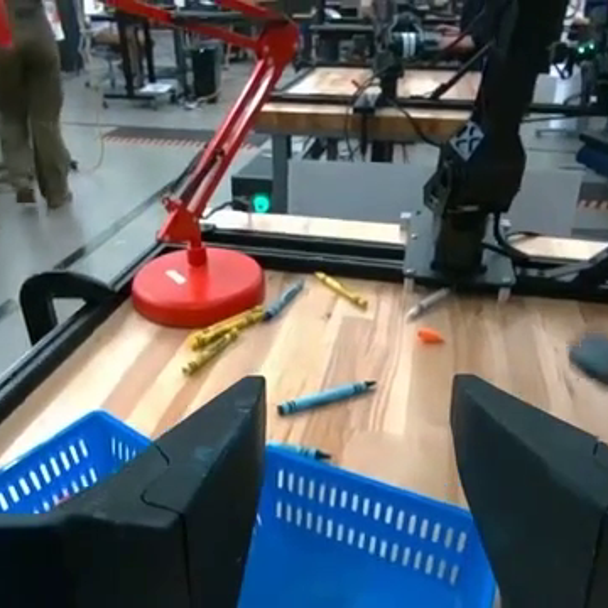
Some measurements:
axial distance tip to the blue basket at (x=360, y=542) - 16.9 cm.
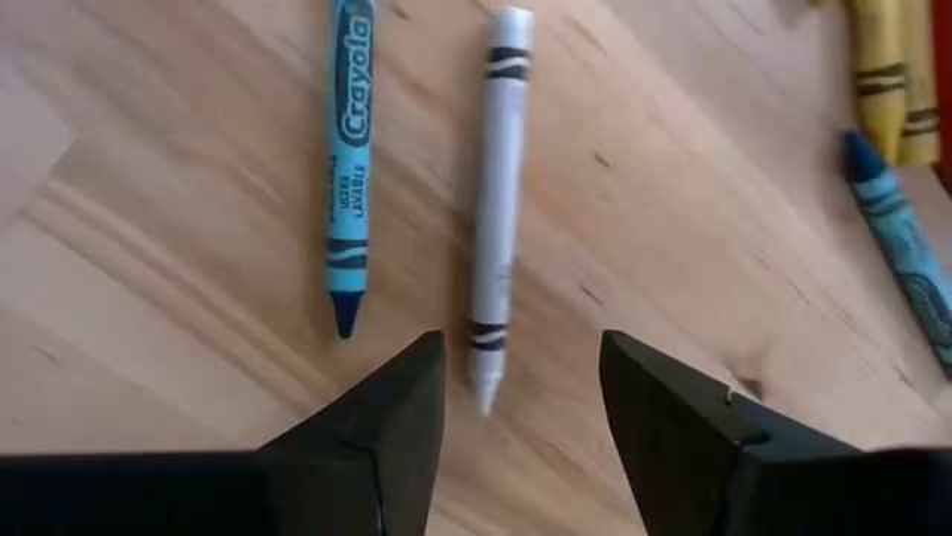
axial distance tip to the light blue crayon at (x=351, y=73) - 1.4 cm.
